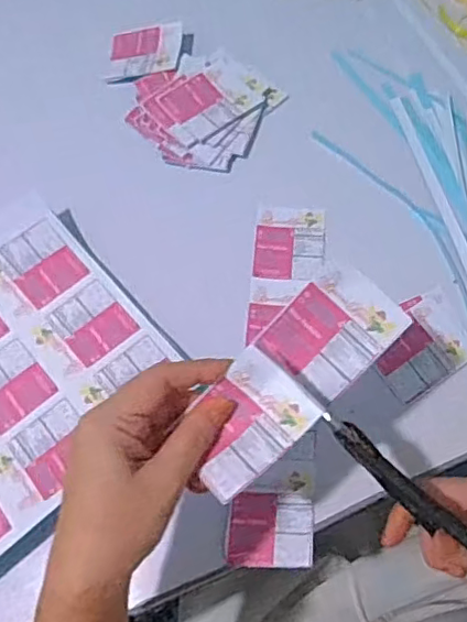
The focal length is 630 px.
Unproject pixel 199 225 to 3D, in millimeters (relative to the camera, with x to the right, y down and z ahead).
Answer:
(-25, -73, 553)

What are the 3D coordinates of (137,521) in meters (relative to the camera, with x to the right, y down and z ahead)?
(-0.046, 0.107, 0.326)

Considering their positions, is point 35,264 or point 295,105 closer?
point 35,264

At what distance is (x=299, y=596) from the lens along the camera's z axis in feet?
1.82

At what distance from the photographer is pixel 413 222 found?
52.2 cm

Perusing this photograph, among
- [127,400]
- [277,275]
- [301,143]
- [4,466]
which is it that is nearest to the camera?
[127,400]

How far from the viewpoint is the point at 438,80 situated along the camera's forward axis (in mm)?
594

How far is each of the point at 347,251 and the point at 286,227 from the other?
2.24 inches

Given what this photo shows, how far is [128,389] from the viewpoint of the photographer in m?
0.34

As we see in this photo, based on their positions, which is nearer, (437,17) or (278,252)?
(278,252)

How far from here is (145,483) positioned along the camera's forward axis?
333mm

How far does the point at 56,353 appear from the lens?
507 millimetres

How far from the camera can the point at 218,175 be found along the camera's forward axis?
1.871 feet

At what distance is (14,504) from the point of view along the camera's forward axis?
0.45 meters

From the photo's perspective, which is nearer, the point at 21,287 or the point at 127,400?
the point at 127,400

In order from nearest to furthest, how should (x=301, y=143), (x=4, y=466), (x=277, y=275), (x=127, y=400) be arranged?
(x=127, y=400) < (x=4, y=466) < (x=277, y=275) < (x=301, y=143)

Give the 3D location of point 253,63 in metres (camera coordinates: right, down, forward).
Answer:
(0.024, -0.240, 0.623)

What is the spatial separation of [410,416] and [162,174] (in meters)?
0.30

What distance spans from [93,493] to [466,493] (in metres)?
0.21

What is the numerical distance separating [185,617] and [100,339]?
27.4 cm

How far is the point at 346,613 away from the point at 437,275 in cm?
29.8

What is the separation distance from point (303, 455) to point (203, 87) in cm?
34.6

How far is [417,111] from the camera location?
0.57m
